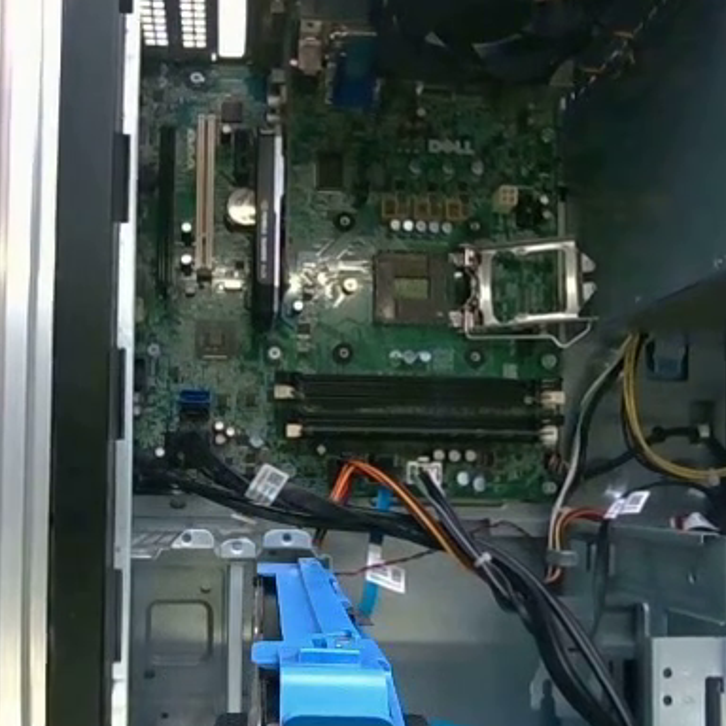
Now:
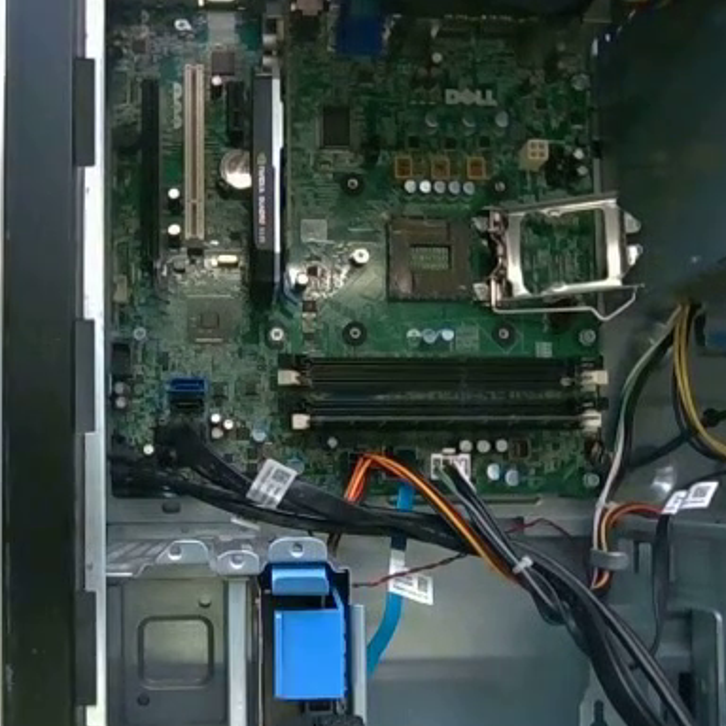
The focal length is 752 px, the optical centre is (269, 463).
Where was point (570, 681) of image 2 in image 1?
[522, 663]
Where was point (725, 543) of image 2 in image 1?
[653, 543]
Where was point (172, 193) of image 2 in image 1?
[185, 227]
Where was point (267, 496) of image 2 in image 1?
[263, 495]
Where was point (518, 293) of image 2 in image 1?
[489, 322]
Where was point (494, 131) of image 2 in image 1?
[470, 177]
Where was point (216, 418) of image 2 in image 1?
[219, 426]
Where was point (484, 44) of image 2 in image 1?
[464, 100]
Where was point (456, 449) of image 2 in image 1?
[430, 457]
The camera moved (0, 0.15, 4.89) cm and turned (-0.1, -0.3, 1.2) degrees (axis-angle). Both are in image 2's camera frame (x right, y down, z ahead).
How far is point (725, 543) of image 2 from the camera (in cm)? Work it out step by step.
Match in image 1: (653, 543)
Lens distortion: small
With the camera's turn undone = (653, 543) rotated by (0.1, 0.3, -1.2) degrees = (659, 534)
Shift in x = 659 − 725 = -66 px
Pixels from centre = 659 − 269 = 390 px
Depth = (focal length × move right − pixels from centre × move ahead) / shift = (752 × 0 − 390 × 4.89) / (-66) = (0 − 1907.1) / (-66) = -1907.1 / (-66) = 28.9 cm
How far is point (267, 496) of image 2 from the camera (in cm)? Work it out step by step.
Match in image 1: (263, 495)
Lens distortion: small
With the camera's turn undone = (263, 495) rotated by (0.1, 0.3, -1.2) degrees = (268, 494)
Shift in y = 494 − 496 = -2 px, too small to triangulate
Depth by eye ≈ 29.8 cm
